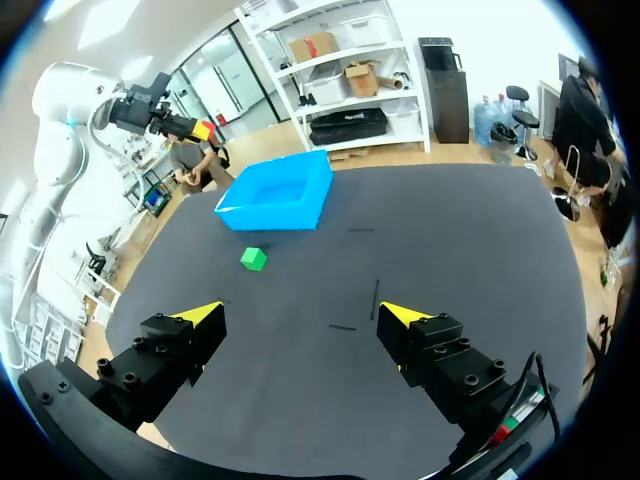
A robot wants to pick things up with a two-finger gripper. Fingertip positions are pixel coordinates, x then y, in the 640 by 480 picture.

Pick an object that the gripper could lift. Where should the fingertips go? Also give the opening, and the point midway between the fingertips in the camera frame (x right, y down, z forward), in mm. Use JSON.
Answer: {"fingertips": [[245, 279], [266, 245]], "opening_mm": 79, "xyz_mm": [-96, 53, 379]}

